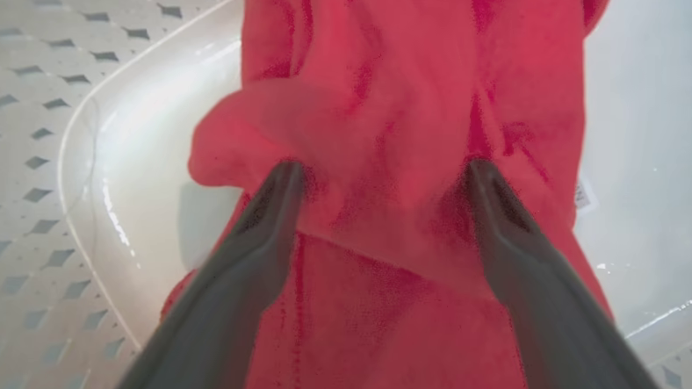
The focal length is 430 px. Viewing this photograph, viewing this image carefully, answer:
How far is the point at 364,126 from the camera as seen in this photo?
9.7 centimetres

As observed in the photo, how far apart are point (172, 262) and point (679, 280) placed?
19.6 cm

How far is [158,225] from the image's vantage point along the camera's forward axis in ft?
0.560

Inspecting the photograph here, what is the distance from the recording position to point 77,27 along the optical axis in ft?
0.349

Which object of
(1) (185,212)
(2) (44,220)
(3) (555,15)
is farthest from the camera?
(1) (185,212)

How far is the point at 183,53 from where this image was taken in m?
0.140

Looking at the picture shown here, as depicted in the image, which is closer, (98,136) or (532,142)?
(532,142)

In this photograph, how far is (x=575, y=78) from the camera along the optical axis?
0.100m

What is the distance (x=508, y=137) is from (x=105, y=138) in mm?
132

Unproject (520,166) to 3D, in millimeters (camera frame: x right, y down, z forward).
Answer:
(45, -7, 107)

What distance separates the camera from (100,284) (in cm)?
16.1

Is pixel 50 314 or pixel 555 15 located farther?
pixel 50 314

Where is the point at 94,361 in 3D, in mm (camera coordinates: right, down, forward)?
(-81, 54, 154)

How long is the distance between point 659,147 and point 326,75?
5.14 inches

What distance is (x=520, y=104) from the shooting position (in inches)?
4.03

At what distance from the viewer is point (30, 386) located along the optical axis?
0.444 feet

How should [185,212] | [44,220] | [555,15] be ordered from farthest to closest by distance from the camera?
[185,212] > [44,220] > [555,15]

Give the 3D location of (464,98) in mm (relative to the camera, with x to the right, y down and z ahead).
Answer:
(28, -22, 96)

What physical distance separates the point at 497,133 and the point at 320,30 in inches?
1.94

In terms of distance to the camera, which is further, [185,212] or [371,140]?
[185,212]

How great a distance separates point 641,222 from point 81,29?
19.2 cm

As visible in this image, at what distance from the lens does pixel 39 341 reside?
14.0cm
